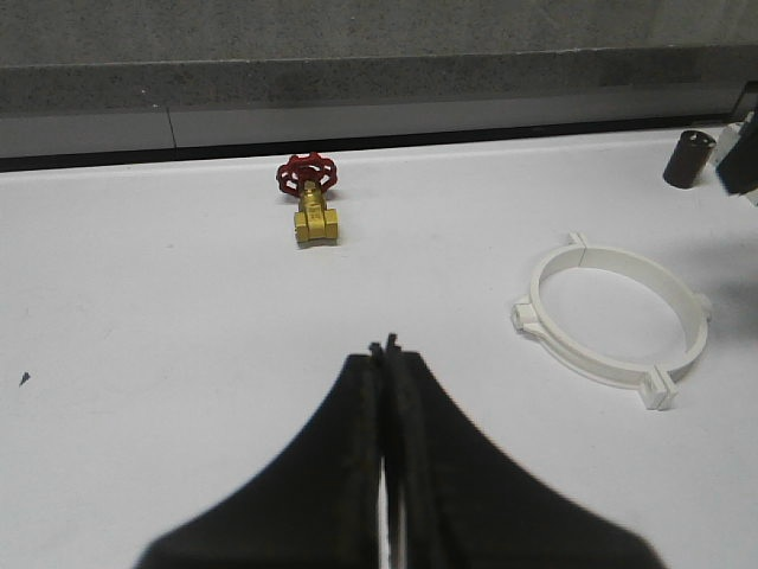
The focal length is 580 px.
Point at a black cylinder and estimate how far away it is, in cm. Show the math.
Pixel: (693, 148)
Edge pixels: (674, 151), (702, 166)
Span in the image = sqrt((702 - 674)^2 + (166 - 151)^2) = 32 px
Physical span ≈ 2.9 cm
Depth = focal length * physical span / span in the image = 580 * 2.9 / 32 = 52.6 cm
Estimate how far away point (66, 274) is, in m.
0.437
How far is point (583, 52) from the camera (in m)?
0.535
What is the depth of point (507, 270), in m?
0.463
